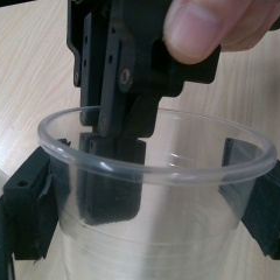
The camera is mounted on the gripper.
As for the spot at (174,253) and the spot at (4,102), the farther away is the spot at (4,102).
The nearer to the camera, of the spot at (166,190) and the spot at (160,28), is the spot at (166,190).
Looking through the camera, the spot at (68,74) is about 29.7 cm away.
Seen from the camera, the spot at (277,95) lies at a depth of 21.4 cm.
